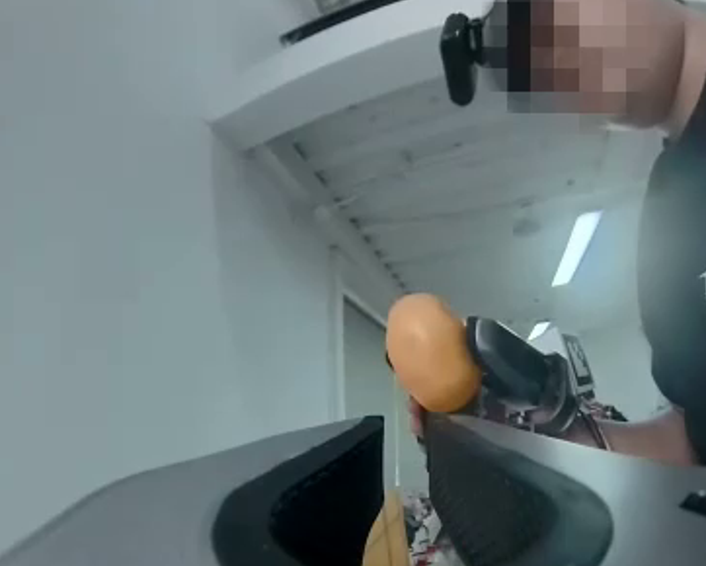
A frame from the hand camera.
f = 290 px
- If I drew a straight line from the spot at 433,354 to pixel 131,157, how long would it be? No need to be exact. Reply in plain English.
- roughly 1.11 metres
- depth of pixel 488,397
No need to be exact. Reply in plain English.
- That's 0.22 metres.
- Give the 3D distance separating pixel 355,330 and pixel 158,350. No need to be exact. Reply in plain English.
- Estimated: 1.71 metres.
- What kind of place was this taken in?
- An indoor room with pale walls
- camera to pixel 131,157 distance pls
No need to be exact. Reply in plain English.
- It's 0.83 metres away.
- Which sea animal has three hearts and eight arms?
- An octopus
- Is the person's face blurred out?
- Yes, it's pixelated
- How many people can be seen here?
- One
